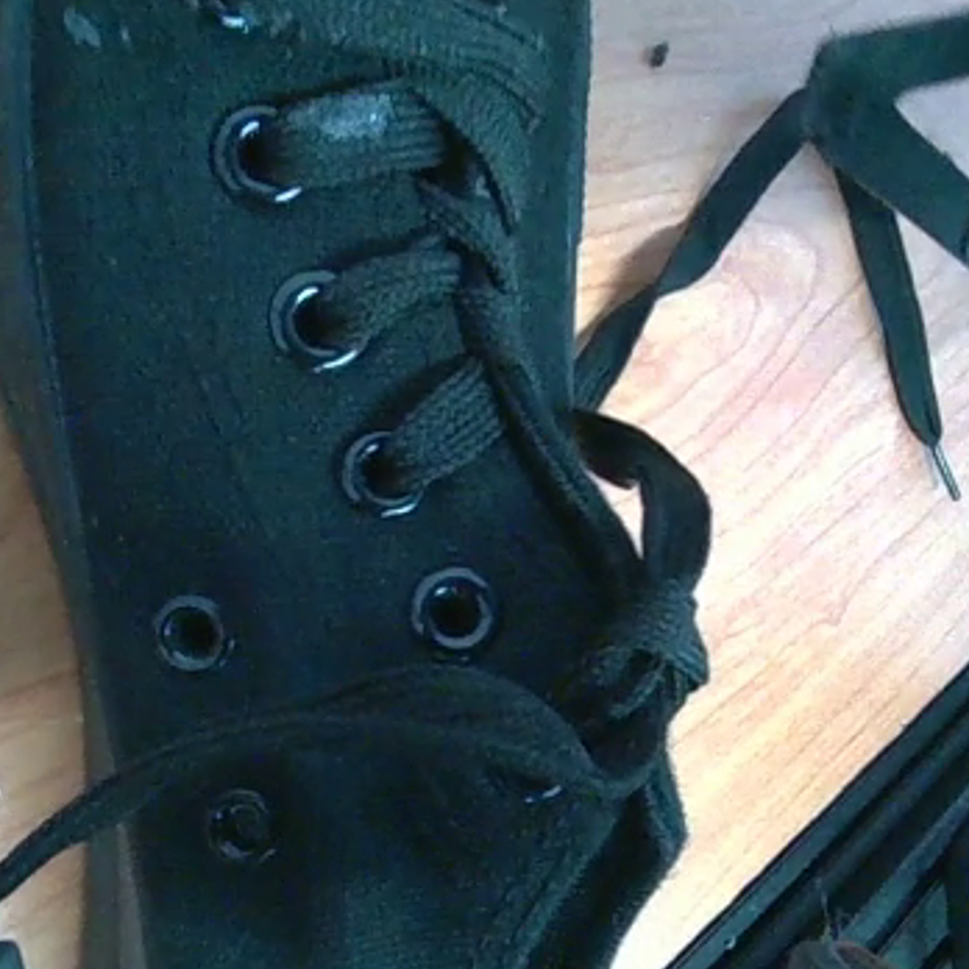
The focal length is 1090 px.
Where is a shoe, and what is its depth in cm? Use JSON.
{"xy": [257, 187], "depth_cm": 10.5}
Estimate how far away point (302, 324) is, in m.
0.109
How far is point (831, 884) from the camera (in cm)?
29.4
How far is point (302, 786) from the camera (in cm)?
11.2
